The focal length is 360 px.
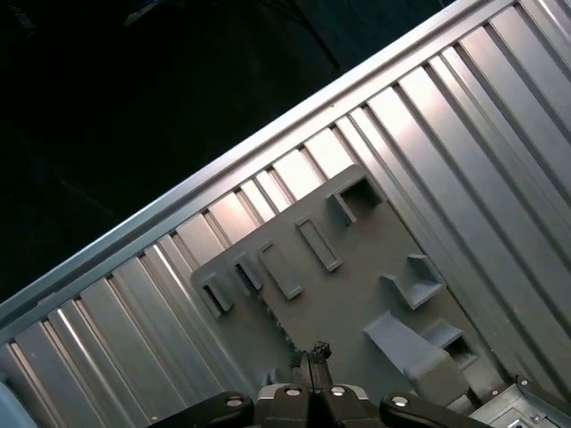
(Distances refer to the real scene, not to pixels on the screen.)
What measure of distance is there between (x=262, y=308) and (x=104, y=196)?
101.3cm

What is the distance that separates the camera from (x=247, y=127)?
1172 mm

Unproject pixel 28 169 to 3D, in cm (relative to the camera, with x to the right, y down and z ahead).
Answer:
(-85.9, -16.4, 117.3)

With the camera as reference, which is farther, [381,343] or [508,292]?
[508,292]

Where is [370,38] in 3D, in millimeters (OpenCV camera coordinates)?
(295, -613, 1195)

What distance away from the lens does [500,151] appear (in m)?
0.364

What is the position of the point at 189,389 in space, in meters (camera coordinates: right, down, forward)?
(-0.095, 0.171, 0.351)

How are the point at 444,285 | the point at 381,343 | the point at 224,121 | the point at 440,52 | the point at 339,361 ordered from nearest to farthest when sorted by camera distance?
the point at 381,343, the point at 444,285, the point at 339,361, the point at 440,52, the point at 224,121

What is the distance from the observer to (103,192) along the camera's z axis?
116.9 centimetres

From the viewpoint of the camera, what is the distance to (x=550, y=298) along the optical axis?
354 millimetres

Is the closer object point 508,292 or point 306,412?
point 306,412

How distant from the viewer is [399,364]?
0.770 ft

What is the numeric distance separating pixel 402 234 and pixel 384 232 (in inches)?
0.75

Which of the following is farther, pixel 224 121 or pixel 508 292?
pixel 224 121

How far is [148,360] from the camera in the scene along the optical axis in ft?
1.160

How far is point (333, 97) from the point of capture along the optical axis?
14.52 inches

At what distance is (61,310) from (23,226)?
1.035m

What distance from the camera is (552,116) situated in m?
0.364

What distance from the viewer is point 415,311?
0.350 m

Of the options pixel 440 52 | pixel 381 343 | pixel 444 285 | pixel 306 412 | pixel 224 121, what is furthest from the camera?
pixel 224 121

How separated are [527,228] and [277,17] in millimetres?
1130

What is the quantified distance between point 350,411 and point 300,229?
0.247 meters

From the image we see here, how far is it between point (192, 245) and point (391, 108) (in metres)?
0.251
